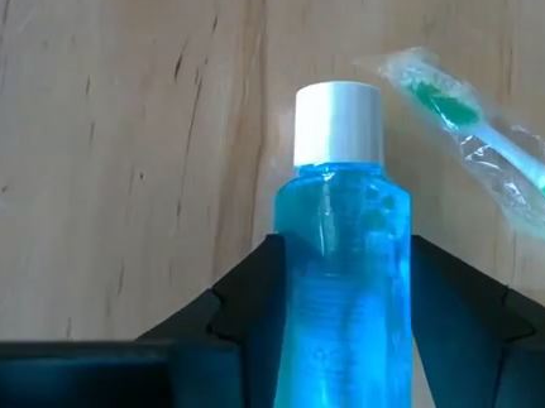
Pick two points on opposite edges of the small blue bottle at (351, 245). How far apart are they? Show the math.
Real size ≈ 2.9 cm
Edges: (286, 245), (409, 245)
Apparent size = 409 - 286 = 123 px
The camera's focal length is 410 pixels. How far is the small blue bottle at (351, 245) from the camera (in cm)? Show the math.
Depth = focal length · real size / apparent size = 410 · 2.9 / 123 = 9.7 cm
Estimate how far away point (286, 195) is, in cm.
10.0
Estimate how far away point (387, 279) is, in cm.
9.2
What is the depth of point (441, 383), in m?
0.076
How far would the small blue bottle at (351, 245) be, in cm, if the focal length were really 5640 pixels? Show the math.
Depth = focal length · real size / apparent size = 5640 · 2.9 / 123 = 133.0 cm
